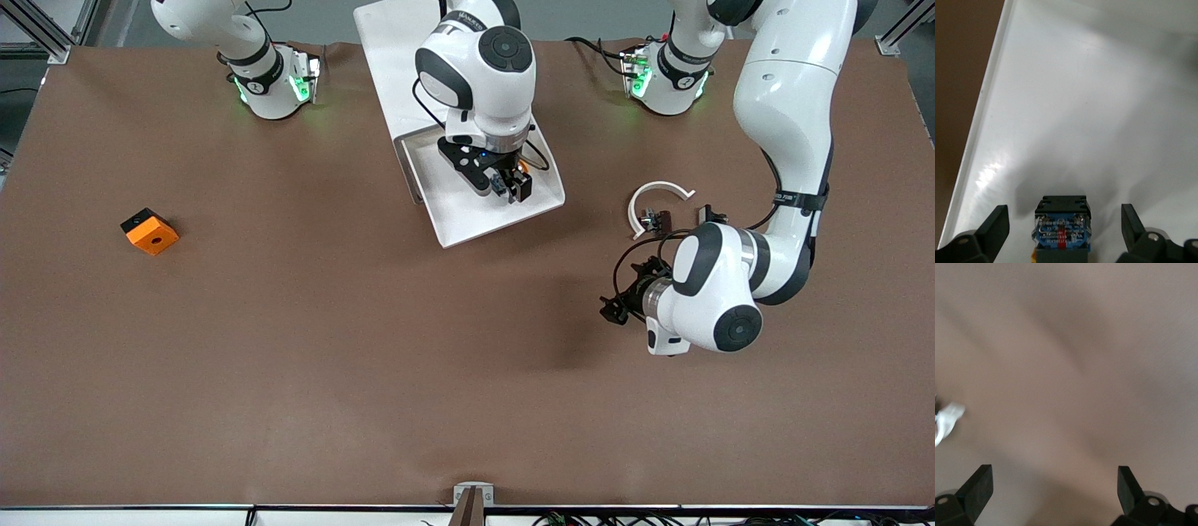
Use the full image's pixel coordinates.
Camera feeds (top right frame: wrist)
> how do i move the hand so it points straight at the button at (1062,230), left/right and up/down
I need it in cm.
left 0.0 centimetres, then down 0.2 centimetres
